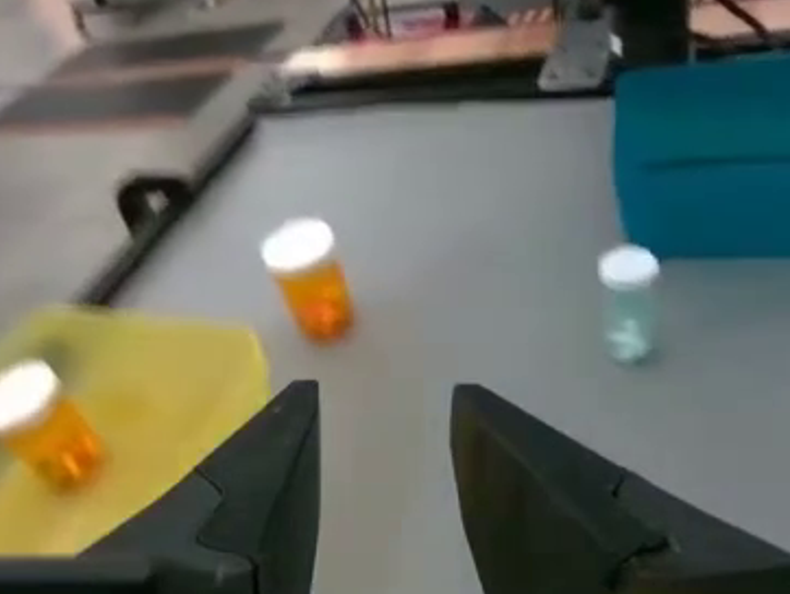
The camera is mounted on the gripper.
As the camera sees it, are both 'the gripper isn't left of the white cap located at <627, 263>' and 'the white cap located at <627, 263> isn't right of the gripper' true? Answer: No.
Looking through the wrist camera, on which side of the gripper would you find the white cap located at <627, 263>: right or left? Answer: Right.
